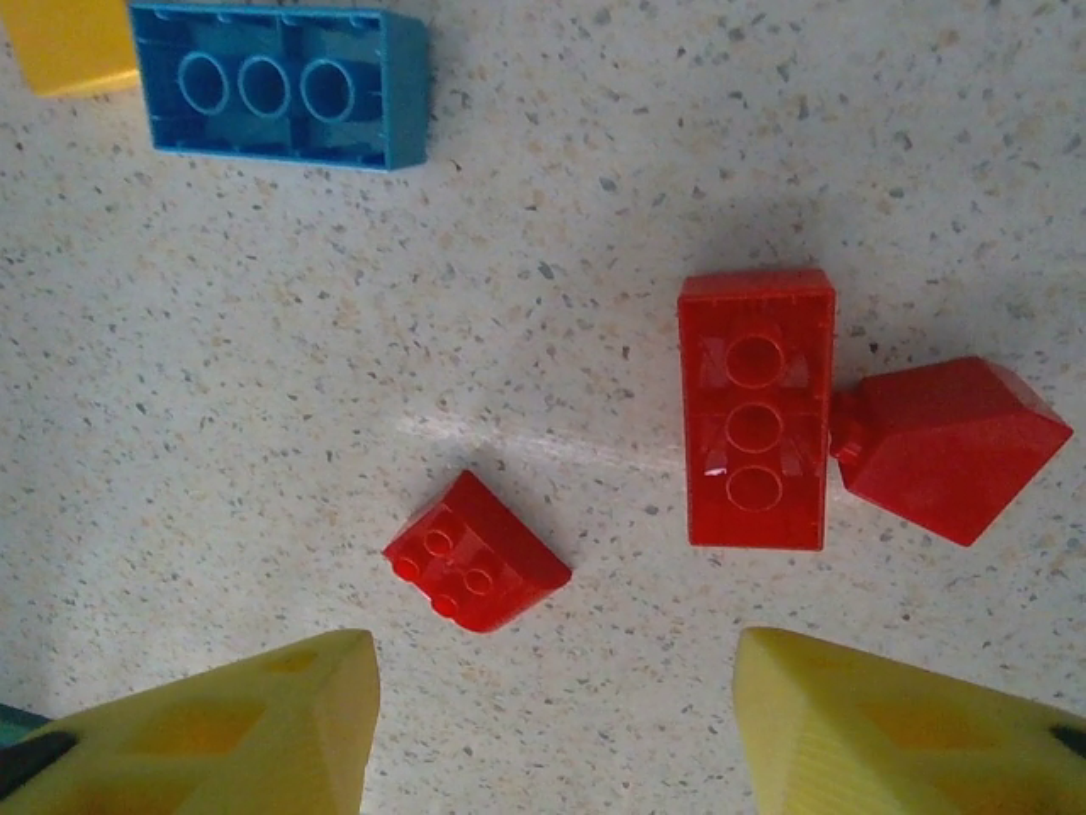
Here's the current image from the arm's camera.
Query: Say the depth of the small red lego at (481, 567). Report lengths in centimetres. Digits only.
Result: 18.9
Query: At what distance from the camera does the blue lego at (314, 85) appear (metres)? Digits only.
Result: 0.145
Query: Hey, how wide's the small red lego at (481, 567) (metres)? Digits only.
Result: 0.044
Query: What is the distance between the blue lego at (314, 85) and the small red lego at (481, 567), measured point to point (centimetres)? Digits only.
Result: 12.8
